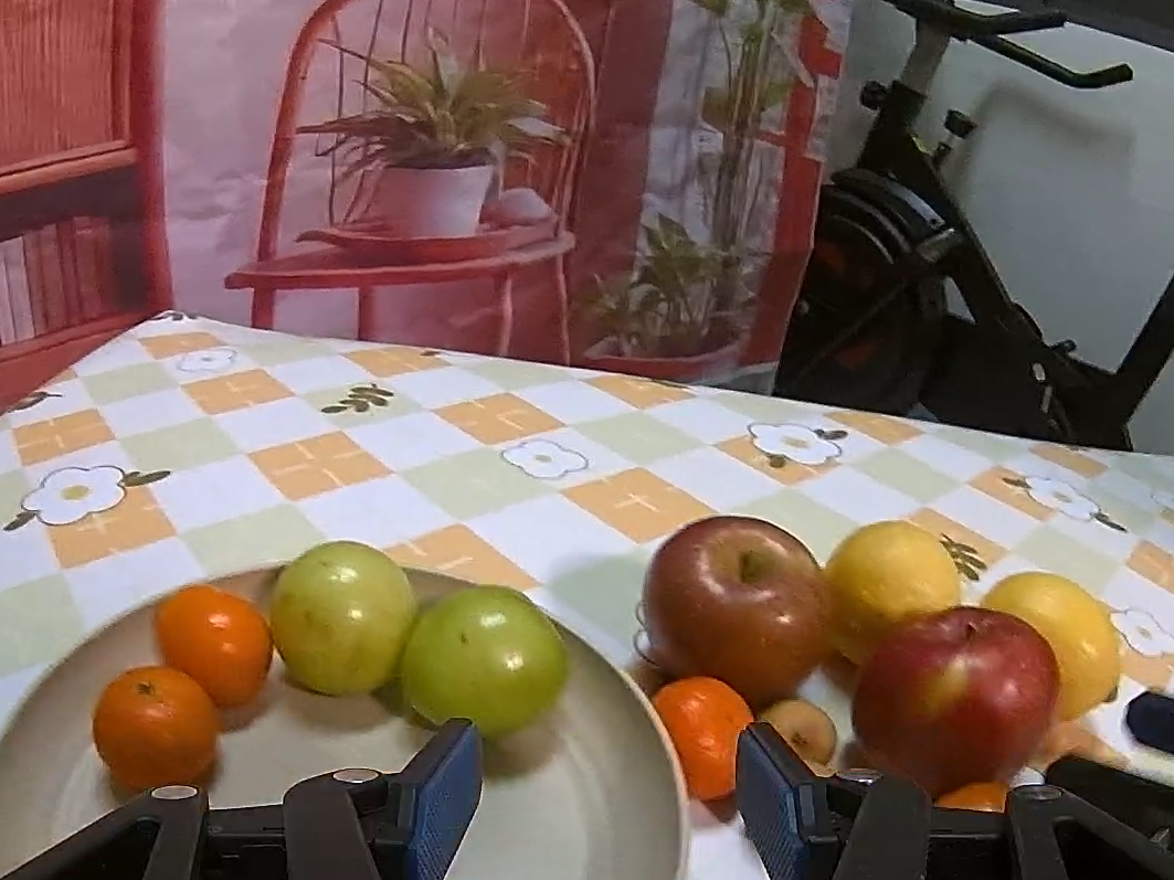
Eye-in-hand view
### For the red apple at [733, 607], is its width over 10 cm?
No

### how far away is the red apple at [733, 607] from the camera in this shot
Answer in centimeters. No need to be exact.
Roughly 25 cm

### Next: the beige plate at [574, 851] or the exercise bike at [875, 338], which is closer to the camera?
The beige plate

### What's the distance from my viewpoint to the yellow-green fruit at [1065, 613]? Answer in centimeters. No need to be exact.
Roughly 27 cm

